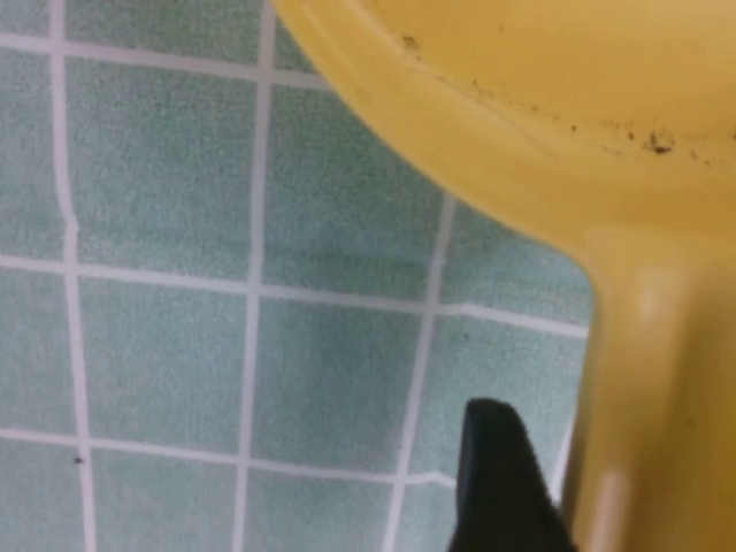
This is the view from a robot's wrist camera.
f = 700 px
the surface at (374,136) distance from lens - 14 centimeters
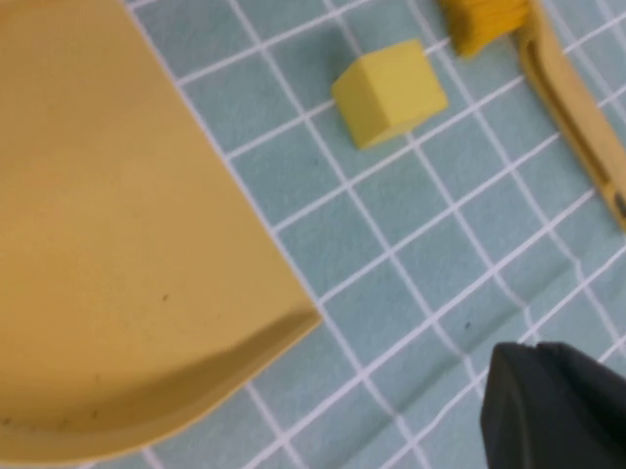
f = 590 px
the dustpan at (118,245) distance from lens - 25 centimeters
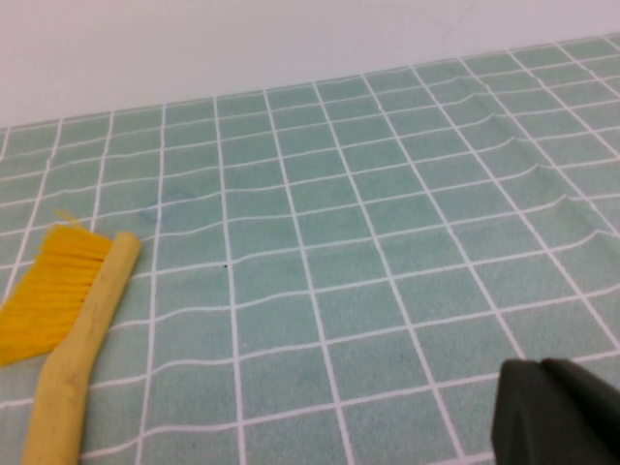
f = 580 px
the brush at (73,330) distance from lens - 31 centimeters
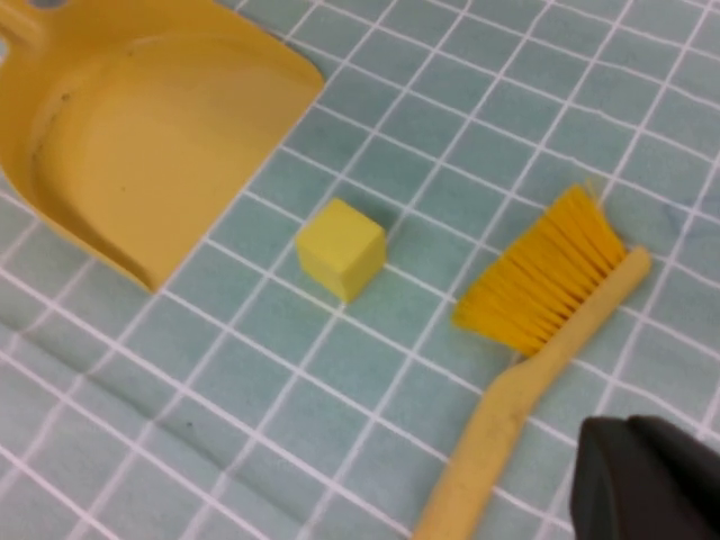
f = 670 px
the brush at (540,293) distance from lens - 36 centimeters
